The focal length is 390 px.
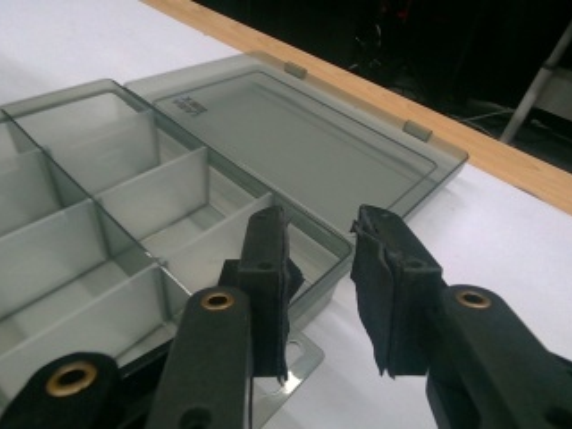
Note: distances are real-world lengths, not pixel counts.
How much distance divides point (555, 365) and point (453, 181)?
250 millimetres

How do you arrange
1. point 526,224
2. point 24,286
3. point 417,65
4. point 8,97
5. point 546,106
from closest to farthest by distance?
point 24,286, point 526,224, point 8,97, point 546,106, point 417,65

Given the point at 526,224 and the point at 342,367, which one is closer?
the point at 342,367

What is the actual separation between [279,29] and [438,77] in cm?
68.2

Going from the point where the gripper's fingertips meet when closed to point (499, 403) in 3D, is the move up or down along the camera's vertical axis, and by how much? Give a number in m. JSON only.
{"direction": "down", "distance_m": 0.017}

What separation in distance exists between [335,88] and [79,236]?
31.6 centimetres

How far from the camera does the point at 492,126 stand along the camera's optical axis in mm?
1710

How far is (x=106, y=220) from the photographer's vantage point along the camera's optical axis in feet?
0.562

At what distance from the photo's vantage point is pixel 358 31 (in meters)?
1.493

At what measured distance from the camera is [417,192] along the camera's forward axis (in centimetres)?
27.0

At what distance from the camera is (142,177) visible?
18.5 centimetres

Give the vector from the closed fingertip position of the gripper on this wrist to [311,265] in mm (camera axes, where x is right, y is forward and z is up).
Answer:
(2, 57, -16)

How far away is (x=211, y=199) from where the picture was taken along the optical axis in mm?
232

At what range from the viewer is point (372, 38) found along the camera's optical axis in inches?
66.56

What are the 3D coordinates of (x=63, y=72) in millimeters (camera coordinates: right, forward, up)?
(-191, 332, 122)

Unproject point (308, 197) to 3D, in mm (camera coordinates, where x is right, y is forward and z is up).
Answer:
(14, 252, 11)

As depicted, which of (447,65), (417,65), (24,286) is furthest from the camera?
(417,65)

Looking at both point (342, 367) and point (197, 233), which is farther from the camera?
point (197, 233)

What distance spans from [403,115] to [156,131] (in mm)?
254

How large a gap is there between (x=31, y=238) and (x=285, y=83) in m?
0.264

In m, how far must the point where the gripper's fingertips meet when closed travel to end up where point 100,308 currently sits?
0.084

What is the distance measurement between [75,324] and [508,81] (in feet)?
6.443

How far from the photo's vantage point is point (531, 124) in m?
1.764

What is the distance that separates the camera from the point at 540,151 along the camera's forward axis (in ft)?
5.487

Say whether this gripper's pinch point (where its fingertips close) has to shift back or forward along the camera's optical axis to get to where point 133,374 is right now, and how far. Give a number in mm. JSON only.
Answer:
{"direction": "back", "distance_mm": 53}

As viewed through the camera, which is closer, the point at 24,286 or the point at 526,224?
the point at 24,286

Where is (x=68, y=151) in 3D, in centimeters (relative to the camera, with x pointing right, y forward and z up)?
(-11.3, 20.1, 3.3)
